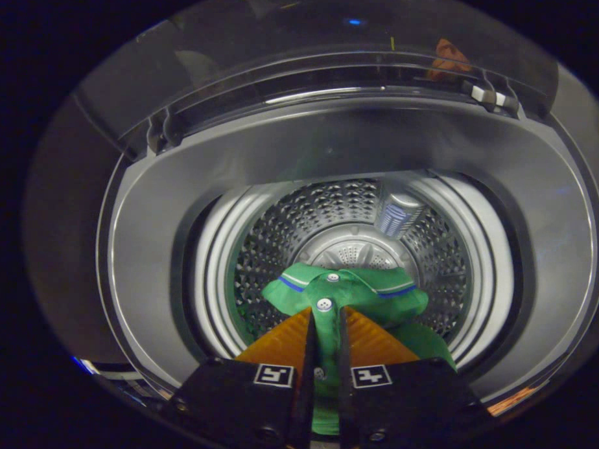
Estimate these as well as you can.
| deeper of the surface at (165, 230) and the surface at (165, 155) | The surface at (165, 230). |
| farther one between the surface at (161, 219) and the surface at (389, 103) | The surface at (161, 219). |
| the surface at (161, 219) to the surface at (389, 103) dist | 20 centimeters. |
